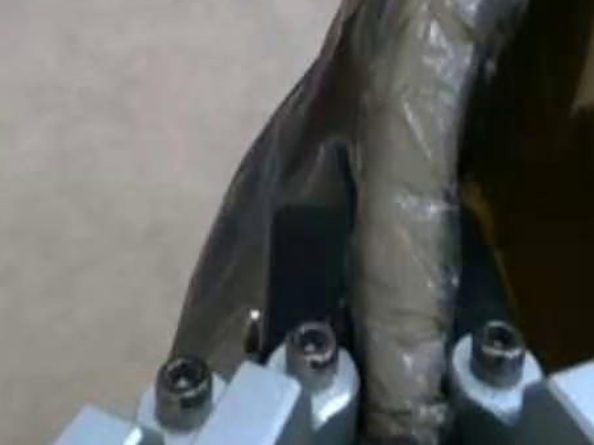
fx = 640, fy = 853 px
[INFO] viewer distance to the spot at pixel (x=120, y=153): 23.6 in.
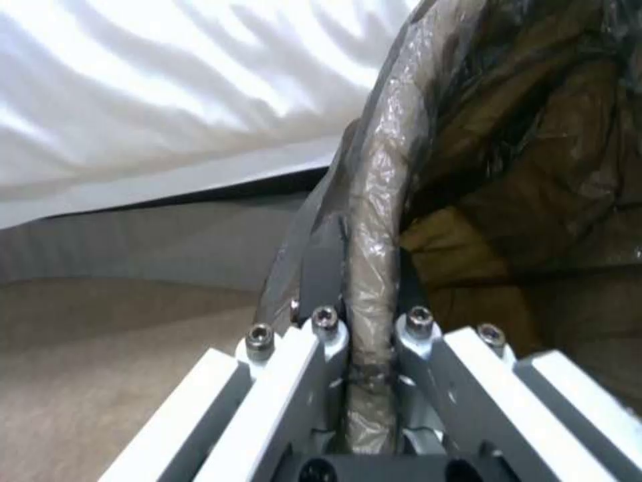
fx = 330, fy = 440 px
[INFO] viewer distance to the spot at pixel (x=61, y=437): 18.6 in.
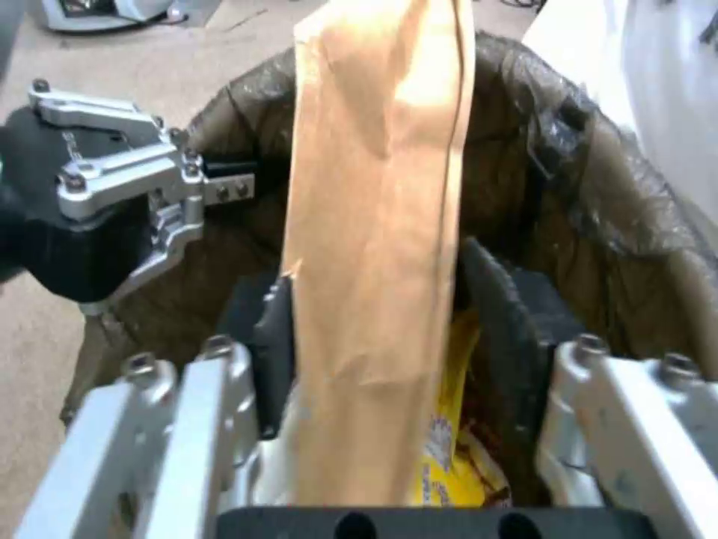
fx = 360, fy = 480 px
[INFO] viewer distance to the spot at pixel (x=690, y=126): 17.6 in.
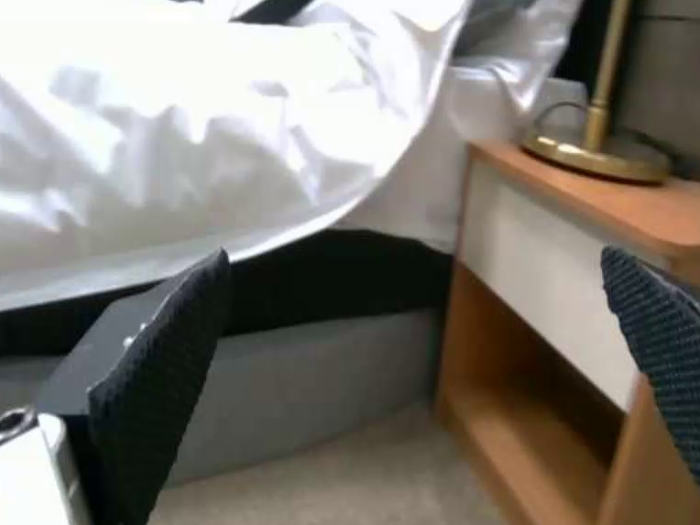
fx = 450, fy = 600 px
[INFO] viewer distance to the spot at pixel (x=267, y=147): 22.5 in.
